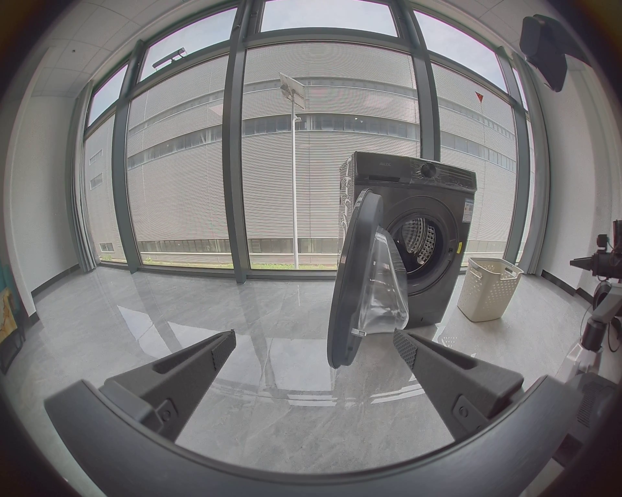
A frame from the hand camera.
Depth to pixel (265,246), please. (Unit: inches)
54.0 inches
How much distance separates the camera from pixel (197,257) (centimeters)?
143.2 centimeters
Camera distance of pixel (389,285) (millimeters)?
303 millimeters
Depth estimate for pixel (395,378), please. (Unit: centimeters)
54.0 centimeters
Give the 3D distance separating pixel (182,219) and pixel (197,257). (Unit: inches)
15.2 inches
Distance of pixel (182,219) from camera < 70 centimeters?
No
